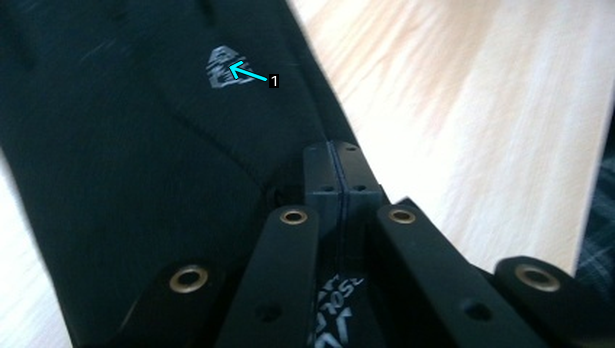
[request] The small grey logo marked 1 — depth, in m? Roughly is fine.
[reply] 0.11 meters
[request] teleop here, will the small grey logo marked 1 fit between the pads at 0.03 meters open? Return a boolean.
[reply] true
